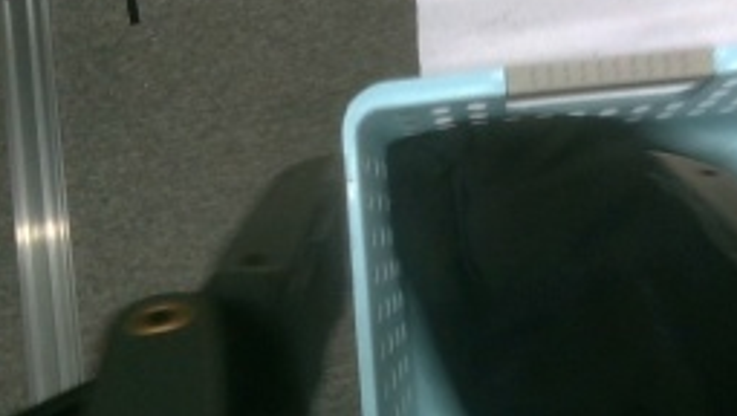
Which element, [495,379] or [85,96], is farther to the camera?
[85,96]

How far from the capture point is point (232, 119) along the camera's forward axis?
3.252ft

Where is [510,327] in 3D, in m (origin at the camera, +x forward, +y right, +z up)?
(0.286, 0.065, -0.055)

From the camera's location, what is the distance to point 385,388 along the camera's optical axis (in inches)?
9.82

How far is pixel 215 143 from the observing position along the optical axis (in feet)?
3.26

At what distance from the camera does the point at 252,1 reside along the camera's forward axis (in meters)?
1.00

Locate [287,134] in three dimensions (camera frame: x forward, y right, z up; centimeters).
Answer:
(97.8, -12.2, 11.5)

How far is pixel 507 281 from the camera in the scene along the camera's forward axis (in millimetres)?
283

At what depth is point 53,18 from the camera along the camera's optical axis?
1043mm

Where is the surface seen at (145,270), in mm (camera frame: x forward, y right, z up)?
(994, -334, -92)

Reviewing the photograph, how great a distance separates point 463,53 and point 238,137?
2.350 feet

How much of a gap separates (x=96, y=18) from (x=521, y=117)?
952 mm

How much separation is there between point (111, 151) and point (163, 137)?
85 millimetres

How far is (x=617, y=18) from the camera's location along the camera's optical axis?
0.31 metres

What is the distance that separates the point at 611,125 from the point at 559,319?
0.304 feet

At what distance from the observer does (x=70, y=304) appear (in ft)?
3.31

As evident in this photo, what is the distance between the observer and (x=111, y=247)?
3.295ft

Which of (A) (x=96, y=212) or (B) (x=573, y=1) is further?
(A) (x=96, y=212)

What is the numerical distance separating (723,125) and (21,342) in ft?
3.39

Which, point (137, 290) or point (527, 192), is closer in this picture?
point (527, 192)

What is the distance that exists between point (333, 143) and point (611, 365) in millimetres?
727
